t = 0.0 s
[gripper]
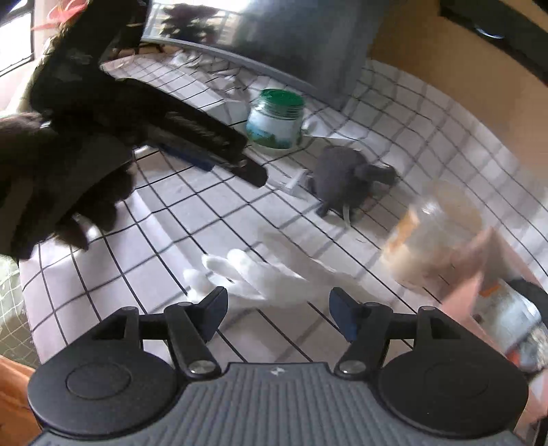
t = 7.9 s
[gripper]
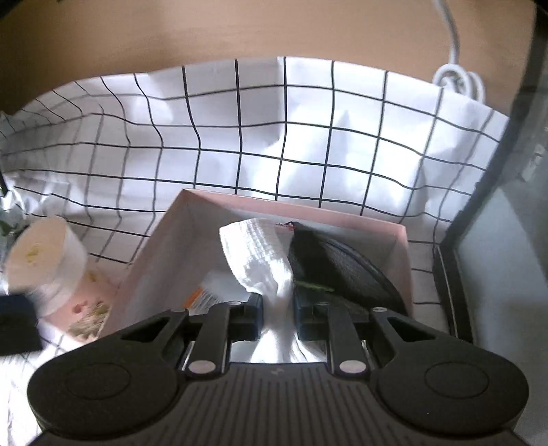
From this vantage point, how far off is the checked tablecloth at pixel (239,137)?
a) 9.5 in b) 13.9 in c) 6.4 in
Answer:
a
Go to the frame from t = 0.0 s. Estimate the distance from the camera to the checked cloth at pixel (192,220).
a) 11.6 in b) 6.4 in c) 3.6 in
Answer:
a
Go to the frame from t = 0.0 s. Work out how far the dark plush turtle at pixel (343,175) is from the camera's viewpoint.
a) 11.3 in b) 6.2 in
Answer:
a
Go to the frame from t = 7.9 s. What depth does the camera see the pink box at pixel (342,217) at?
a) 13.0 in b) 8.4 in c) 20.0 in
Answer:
b
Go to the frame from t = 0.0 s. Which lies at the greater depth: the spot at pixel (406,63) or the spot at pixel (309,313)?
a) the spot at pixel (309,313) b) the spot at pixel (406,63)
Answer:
b
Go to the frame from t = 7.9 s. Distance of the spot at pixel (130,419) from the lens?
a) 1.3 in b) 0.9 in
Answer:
a
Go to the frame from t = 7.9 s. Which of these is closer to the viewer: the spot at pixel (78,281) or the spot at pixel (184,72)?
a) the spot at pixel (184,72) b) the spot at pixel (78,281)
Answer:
b
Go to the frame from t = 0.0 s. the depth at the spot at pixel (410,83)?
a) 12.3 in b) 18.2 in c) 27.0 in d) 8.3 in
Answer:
a
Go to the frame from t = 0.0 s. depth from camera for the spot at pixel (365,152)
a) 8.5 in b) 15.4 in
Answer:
b
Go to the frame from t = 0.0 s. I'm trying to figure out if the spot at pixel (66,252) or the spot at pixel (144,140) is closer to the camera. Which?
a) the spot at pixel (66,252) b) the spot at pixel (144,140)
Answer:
b
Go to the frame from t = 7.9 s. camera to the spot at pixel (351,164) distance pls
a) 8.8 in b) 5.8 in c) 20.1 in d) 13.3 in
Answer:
a
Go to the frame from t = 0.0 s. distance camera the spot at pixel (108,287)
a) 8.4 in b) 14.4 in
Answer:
a
